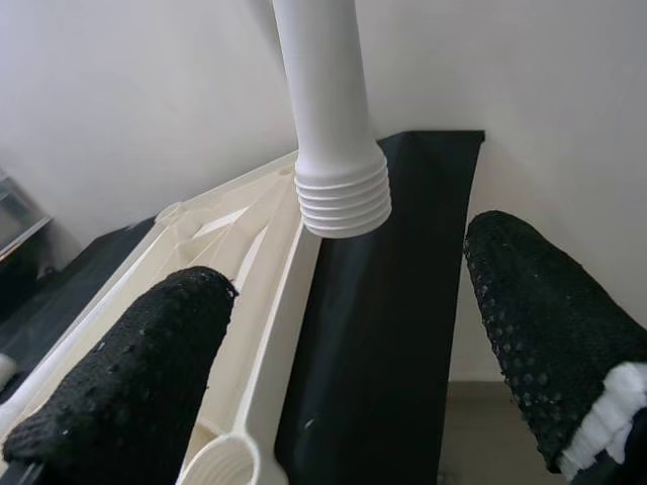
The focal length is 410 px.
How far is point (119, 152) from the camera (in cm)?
81.8
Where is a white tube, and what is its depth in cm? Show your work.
Position in the image: (327, 106)
Edges: (295, 120), (367, 111)
Size in pixels = √((367 - 295)² + (120 - 111)²) = 73 px
Physical size ≈ 3.3 cm
Distance from the camera = focal length · physical size / size in pixels = 410 · 3.3 / 73 = 18.5 cm
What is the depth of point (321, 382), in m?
0.293
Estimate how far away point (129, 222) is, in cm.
93.9
